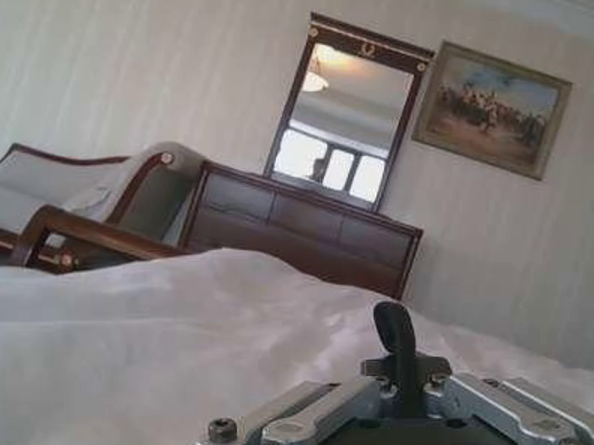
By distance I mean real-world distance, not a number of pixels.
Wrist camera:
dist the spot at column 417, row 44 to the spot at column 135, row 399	11 feet
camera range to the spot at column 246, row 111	11 feet
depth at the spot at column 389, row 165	11 feet
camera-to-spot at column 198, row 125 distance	12 feet
